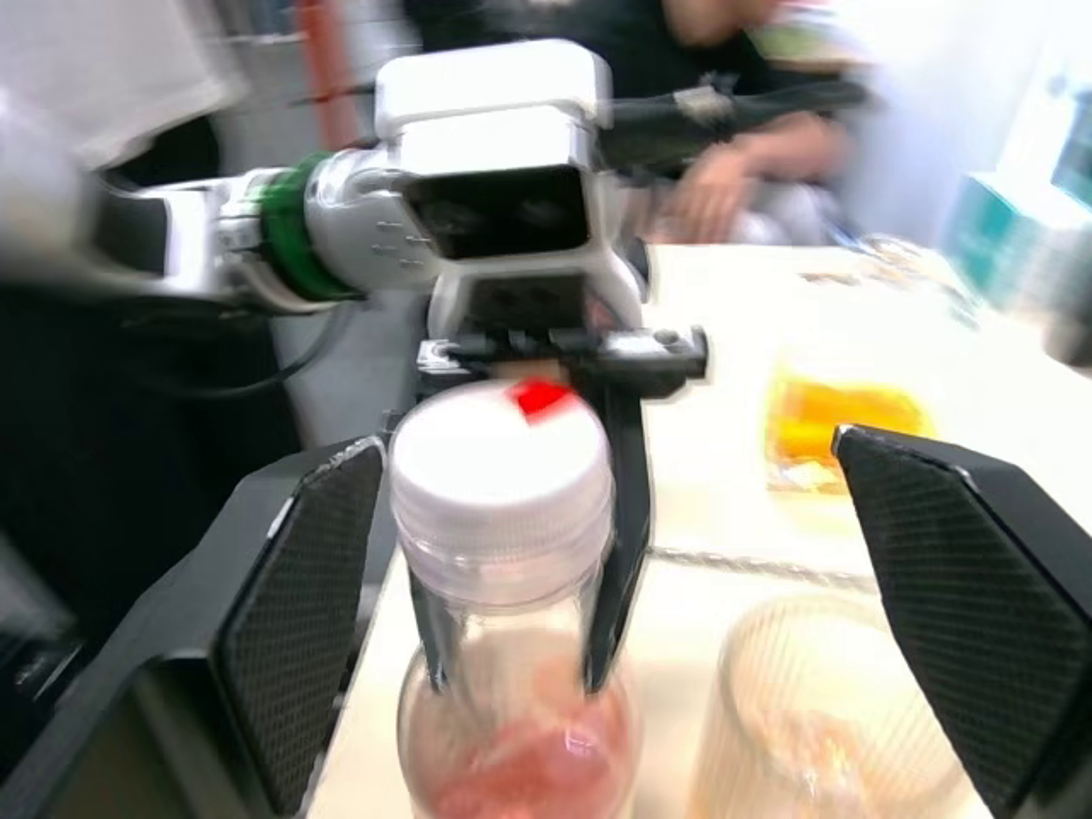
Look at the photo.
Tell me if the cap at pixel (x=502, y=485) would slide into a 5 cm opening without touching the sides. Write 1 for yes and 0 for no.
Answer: 1
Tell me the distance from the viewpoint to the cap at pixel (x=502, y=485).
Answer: 0.097 m
